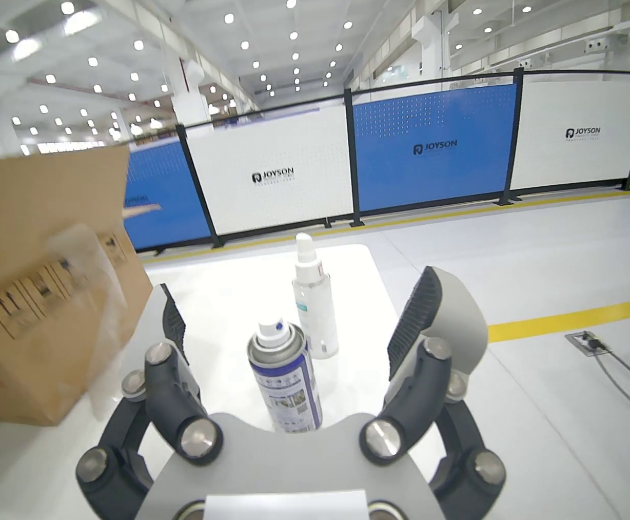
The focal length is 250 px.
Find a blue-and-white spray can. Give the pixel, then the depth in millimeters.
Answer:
[285,377], 164 millimeters

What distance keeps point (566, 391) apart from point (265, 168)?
2.369 metres

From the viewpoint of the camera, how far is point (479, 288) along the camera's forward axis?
1.327 metres

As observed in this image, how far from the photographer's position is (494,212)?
2191mm

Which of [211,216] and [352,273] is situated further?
[211,216]

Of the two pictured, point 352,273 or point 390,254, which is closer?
point 352,273

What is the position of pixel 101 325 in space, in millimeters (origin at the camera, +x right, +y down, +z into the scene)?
(-286, 90, 312)

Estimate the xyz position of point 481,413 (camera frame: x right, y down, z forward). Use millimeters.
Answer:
(521, 484, 776)

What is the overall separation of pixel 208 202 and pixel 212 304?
227.6 centimetres

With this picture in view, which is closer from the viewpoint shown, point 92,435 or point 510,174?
point 92,435

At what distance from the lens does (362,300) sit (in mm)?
362

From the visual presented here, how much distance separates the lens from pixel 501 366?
91.7 cm

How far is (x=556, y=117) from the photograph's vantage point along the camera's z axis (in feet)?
6.951

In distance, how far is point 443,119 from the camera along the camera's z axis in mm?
2165

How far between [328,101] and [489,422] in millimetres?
2371

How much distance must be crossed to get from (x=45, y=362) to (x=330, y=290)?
12.69 inches

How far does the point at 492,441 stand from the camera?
694 mm

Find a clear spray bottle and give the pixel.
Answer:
[313,306]

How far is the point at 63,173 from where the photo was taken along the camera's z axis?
238 millimetres
